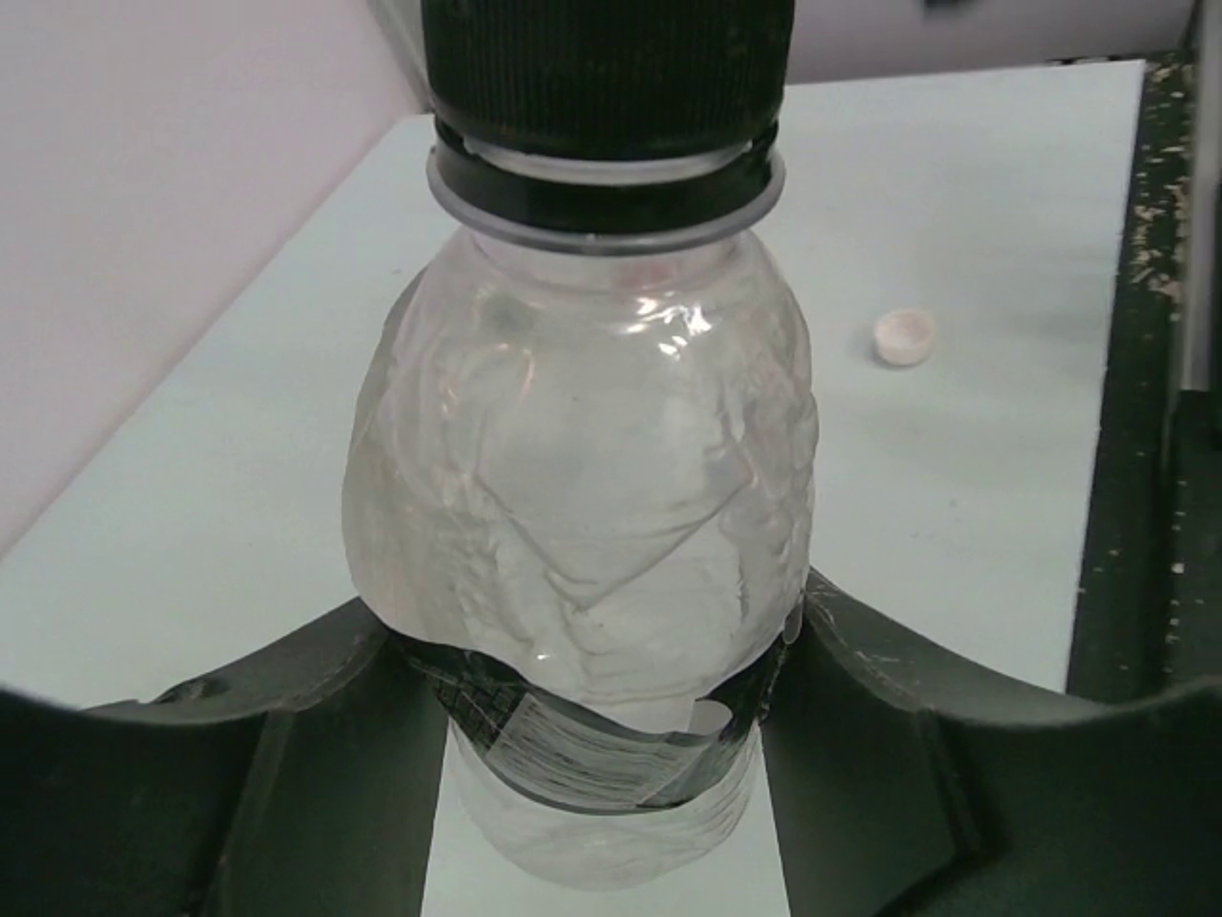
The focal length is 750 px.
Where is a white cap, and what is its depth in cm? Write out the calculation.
Pixel: (905, 333)
Endpoints: (873, 338), (934, 338)
Size in the image = 934 - 873 = 61 px
Real size ≈ 3.3 cm
Depth = focal length · real size / size in the image = 750 · 3.3 / 61 = 40.6 cm
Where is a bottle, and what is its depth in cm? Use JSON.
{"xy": [579, 491], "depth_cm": 7.4}
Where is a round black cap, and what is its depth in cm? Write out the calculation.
Pixel: (604, 81)
Endpoints: (430, 80), (783, 80)
Size in the image = 783 - 430 = 353 px
Real size ≈ 2.9 cm
Depth = focal length · real size / size in the image = 750 · 2.9 / 353 = 6.2 cm
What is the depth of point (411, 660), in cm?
10.3
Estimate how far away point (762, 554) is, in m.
0.086
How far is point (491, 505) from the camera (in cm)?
7.6
